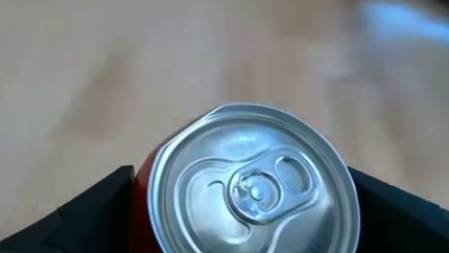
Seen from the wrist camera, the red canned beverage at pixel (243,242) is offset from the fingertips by 0.3 centimetres left.
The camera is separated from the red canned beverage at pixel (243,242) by 7.5 centimetres.
